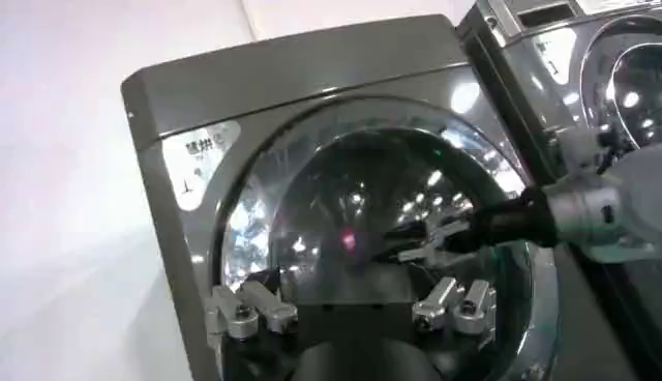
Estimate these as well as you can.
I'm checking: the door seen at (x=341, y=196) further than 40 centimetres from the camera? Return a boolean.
True
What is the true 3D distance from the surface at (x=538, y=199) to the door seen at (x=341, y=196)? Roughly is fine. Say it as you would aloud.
Twenty-nine centimetres
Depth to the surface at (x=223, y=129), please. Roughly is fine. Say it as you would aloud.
Fifty-six centimetres
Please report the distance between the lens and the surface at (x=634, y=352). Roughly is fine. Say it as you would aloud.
Sixty-two centimetres
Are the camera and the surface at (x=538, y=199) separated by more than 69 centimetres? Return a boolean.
False
